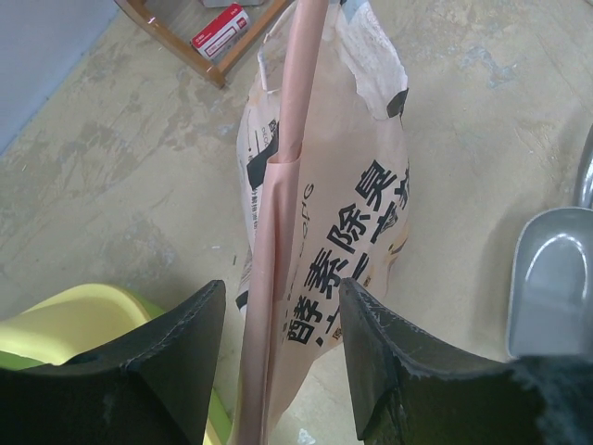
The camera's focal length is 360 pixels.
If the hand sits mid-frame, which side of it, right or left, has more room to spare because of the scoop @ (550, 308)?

left

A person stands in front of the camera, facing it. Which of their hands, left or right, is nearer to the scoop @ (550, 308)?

left

